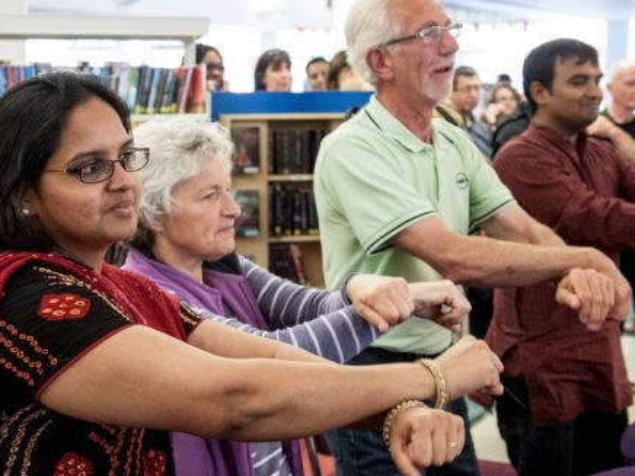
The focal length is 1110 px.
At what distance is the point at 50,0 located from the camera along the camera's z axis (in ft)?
50.7

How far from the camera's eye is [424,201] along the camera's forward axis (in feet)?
7.52

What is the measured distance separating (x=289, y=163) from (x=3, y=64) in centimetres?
178

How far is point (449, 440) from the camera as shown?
133cm

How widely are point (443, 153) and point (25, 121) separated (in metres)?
1.28

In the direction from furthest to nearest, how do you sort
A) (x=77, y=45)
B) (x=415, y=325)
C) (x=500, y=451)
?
(x=77, y=45) > (x=500, y=451) > (x=415, y=325)

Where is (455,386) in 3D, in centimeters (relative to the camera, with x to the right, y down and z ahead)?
(17, 19, 141)

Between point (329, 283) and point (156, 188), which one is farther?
point (329, 283)

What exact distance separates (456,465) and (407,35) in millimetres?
960

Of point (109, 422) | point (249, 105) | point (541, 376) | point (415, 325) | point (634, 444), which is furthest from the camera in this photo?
point (249, 105)

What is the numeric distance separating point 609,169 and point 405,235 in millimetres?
1105

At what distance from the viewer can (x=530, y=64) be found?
3.21 meters

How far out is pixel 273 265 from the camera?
641 centimetres

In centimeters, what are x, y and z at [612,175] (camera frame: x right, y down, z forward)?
(83, -18, 315)

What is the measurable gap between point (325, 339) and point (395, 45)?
33.4 inches

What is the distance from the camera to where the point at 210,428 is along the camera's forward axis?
123 centimetres

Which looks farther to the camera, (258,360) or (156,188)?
(156,188)

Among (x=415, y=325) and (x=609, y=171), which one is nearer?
(x=415, y=325)

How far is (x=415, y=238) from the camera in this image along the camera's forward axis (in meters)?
2.26

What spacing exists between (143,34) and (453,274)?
11.3 ft

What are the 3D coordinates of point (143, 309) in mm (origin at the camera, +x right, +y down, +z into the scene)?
(-232, 95, 1479)

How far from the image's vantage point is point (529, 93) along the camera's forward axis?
10.4ft

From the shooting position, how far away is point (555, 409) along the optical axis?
2.85 m
